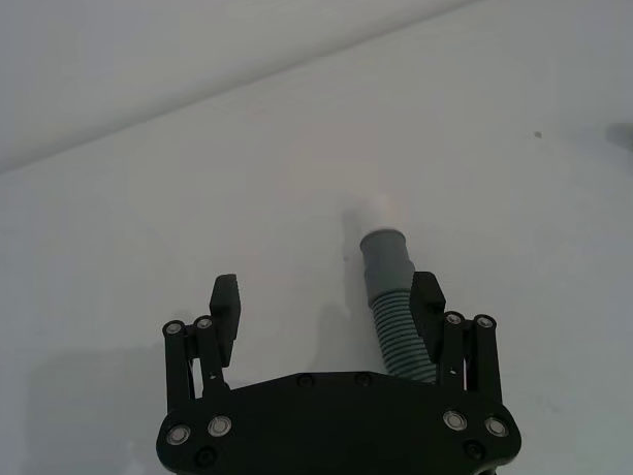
* **lens-to-point at (469, 225) distance:** 22.7 cm
* **distance camera to the point at (307, 121):** 27.6 cm
* **the point at (398, 302) camera depth:** 17.7 cm
